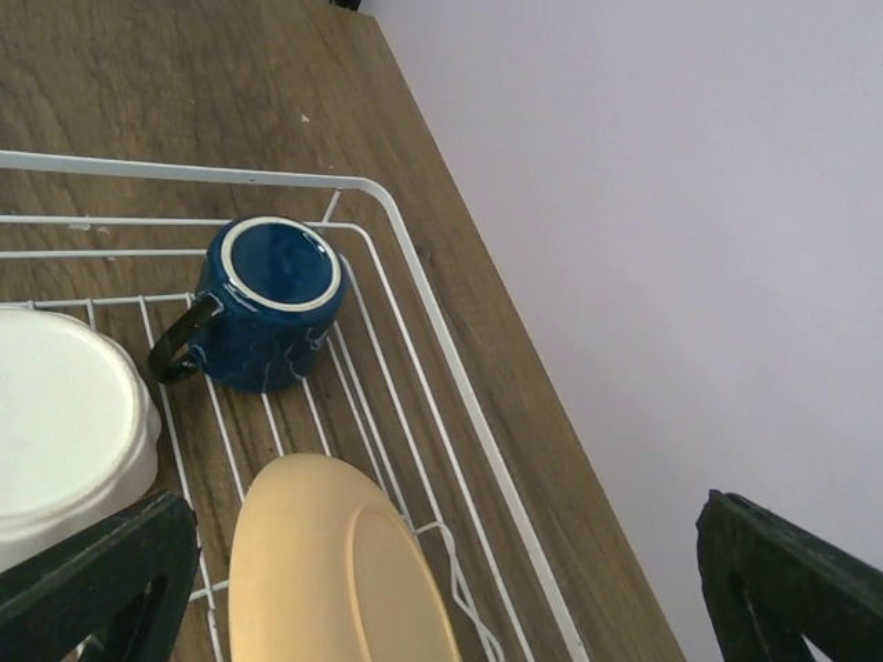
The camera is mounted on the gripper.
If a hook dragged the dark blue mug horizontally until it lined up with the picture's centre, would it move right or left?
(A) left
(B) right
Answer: B
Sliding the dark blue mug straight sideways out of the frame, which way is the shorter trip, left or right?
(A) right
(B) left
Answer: B
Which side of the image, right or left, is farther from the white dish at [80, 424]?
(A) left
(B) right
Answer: B
